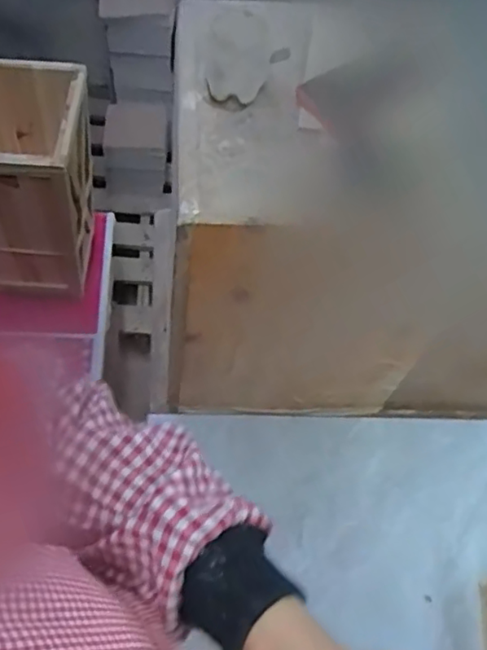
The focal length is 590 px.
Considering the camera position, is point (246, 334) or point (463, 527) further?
point (463, 527)

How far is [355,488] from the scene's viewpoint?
2.564 feet

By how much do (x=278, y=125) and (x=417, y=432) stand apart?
0.465m

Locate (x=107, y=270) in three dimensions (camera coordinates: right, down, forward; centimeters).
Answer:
(-30.7, -11.9, 132.6)

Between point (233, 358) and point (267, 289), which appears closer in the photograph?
point (267, 289)

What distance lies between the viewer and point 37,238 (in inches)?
42.18

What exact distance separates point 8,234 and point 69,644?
954 mm

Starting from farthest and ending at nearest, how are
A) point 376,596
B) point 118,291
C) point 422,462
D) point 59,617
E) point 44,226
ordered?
1. point 118,291
2. point 44,226
3. point 422,462
4. point 376,596
5. point 59,617

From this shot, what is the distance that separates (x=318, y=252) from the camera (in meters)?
0.580

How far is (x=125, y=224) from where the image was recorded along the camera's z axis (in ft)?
5.897

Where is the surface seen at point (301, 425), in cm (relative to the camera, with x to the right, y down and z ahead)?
(7.8, 13.9, 81.8)

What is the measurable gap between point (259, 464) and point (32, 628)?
0.554m

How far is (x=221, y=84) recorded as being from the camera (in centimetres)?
61.7

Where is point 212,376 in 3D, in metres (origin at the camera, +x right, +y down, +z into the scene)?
(-0.041, 0.067, 0.749)

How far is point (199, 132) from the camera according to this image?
1.934 feet

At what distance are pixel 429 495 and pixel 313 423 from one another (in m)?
0.176

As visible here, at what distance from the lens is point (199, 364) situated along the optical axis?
72.7cm

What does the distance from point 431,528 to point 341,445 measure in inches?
6.02

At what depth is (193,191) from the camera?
0.561 m

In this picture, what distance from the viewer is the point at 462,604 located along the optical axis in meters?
0.724

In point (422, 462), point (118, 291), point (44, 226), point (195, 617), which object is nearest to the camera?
point (195, 617)

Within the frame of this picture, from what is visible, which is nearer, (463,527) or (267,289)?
(267,289)

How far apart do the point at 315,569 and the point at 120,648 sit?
0.514 meters
